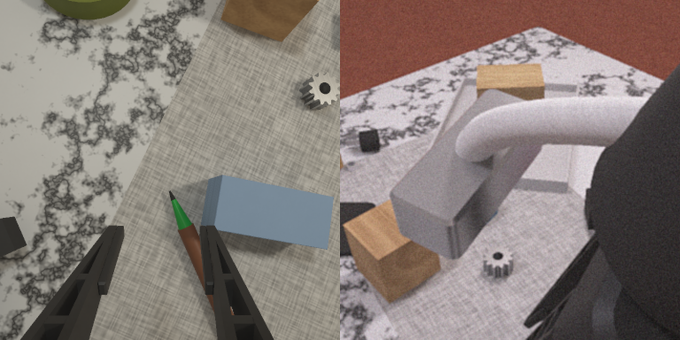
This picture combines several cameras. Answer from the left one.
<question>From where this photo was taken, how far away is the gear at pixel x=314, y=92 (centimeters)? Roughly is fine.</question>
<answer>Somewhere near 27 centimeters.</answer>
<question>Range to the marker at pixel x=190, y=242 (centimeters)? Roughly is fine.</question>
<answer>Its depth is about 25 centimeters.</answer>
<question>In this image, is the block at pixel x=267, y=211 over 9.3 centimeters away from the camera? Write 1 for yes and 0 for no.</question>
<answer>1</answer>
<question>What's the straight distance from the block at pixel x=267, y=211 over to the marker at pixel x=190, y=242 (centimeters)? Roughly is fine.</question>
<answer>Looks like 6 centimeters.</answer>
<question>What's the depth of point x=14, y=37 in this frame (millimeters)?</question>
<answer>About 262 millimeters.</answer>
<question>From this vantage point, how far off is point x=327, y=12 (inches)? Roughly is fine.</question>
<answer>Maybe 12 inches.</answer>
